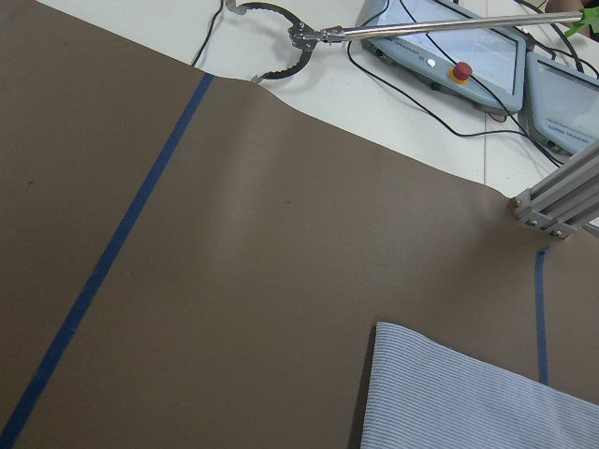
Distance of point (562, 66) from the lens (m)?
Roughly 0.819 m
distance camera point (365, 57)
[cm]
Roughly 70.6 cm
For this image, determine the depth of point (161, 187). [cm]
Roughly 37.4 cm
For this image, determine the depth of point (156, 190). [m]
Roughly 0.371 m
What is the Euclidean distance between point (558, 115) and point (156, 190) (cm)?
Roughly 70.2 cm
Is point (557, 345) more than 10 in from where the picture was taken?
Yes
